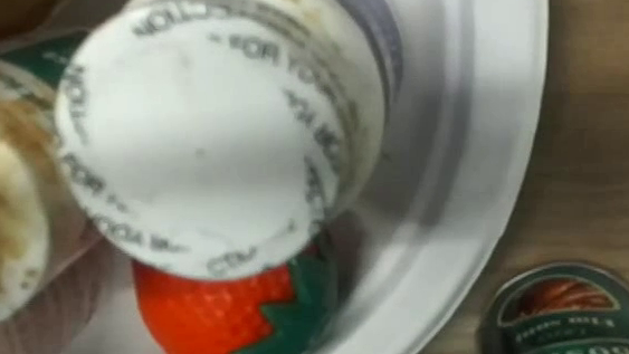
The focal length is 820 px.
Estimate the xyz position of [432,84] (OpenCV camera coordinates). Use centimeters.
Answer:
(2.6, -2.0, 18.3)

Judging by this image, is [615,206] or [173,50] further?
[615,206]

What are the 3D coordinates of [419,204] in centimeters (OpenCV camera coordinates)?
(2.4, 0.6, 18.8)

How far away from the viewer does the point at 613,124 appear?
0.620 feet

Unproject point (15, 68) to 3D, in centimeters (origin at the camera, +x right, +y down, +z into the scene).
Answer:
(-4.9, -1.8, 15.1)

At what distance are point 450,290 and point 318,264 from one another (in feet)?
0.108

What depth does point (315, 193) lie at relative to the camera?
0.117m

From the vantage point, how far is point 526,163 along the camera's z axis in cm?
17.8

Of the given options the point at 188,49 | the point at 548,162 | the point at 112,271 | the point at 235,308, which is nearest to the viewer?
the point at 188,49

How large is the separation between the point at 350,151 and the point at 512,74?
6.6cm

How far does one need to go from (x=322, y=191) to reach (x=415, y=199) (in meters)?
0.075

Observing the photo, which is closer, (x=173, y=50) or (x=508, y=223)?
(x=173, y=50)

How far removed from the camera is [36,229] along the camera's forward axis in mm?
135

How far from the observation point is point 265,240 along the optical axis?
12.0 cm

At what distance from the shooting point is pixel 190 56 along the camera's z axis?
4.46 inches

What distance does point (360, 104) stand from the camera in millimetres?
129

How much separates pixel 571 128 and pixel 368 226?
54mm

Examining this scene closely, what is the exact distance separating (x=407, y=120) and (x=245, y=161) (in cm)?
8.3

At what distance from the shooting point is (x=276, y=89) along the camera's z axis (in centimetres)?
11.3

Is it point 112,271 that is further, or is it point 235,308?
point 112,271

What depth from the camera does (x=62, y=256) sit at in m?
0.143

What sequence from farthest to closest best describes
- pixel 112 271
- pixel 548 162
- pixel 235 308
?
pixel 112 271 → pixel 548 162 → pixel 235 308
